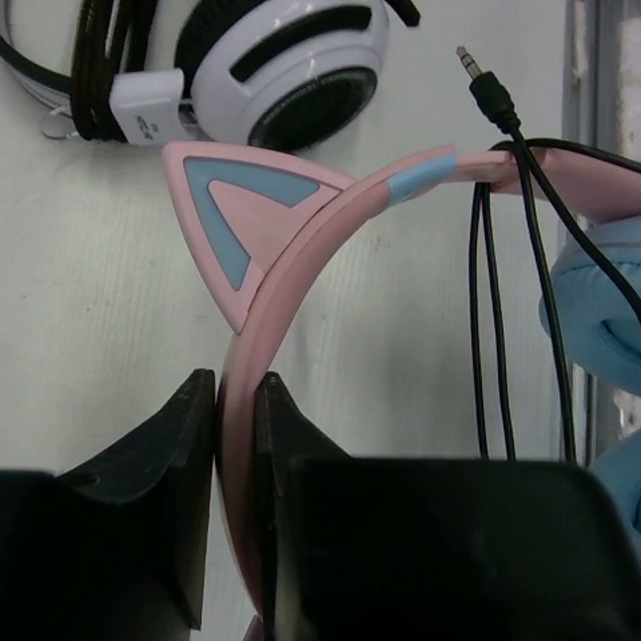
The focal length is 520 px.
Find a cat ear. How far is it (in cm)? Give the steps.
Location: (242, 199)
Edges: (163, 155), (284, 247)
Apparent size = sqrt((284 - 163)^2 + (247 - 155)^2) = 152 px
Actual size ≈ 4.1 cm
Distance = focal length * actual size / apparent size = 520 * 4.1 / 152 = 14.0 cm
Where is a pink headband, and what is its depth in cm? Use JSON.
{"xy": [289, 241], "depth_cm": 13.5}
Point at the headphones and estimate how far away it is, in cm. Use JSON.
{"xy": [274, 74], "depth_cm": 21.2}
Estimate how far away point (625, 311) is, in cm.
16.0
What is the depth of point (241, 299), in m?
0.132
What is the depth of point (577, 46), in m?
0.338
